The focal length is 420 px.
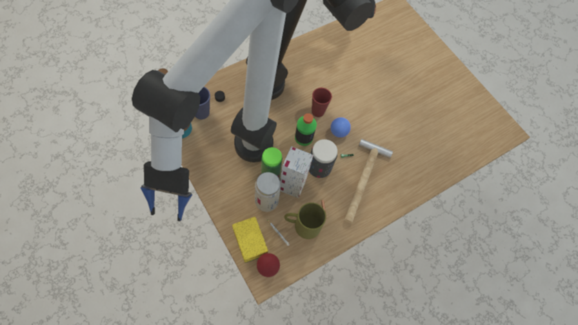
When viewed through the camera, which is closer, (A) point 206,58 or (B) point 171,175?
(A) point 206,58

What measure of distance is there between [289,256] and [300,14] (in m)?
0.700

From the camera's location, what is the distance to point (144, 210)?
223.0cm

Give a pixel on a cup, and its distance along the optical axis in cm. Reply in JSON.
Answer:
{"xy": [320, 98], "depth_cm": 142.6}

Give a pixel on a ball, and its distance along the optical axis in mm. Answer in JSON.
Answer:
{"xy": [268, 265], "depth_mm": 1159}

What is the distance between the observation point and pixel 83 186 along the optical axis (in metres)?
2.262

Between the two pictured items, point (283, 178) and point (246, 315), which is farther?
point (246, 315)

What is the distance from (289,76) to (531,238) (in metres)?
1.726

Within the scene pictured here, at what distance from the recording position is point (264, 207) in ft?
4.103

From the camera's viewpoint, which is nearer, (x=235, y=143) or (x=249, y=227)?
(x=249, y=227)

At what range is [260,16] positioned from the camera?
2.799 feet

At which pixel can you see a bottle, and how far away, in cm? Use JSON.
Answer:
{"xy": [305, 129], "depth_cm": 131.1}

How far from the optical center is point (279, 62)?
52.78 inches

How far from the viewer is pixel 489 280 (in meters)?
2.210

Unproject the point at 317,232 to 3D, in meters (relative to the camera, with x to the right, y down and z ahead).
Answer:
(0.081, 0.202, 1.215)

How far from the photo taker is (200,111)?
1.356 meters

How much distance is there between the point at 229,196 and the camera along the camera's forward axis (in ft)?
4.276

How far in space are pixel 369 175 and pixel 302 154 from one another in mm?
288

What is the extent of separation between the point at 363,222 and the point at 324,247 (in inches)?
5.75

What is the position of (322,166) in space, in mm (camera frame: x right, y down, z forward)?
(100, 13, 1267)
